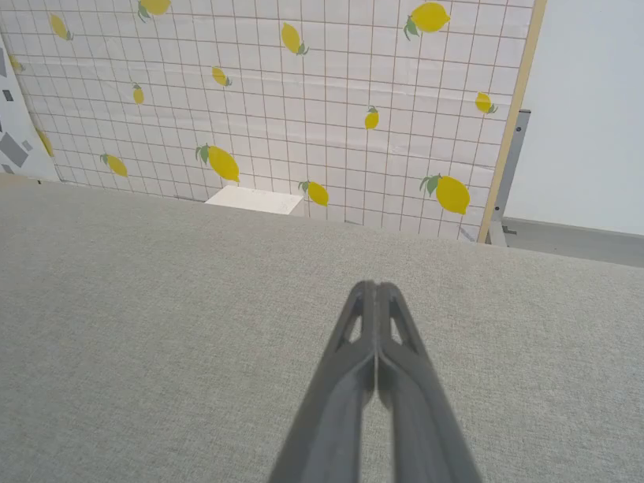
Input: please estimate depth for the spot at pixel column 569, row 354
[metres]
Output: Roughly 0.271 m
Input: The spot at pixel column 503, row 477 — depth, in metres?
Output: Roughly 0.199 m
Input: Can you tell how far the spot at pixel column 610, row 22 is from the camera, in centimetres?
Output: Roughly 75.8 cm
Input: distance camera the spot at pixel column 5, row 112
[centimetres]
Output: Roughly 119.5 cm
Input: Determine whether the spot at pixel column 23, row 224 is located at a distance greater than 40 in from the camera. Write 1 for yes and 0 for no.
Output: 0
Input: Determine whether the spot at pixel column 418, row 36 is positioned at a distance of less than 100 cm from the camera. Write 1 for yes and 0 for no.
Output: 1
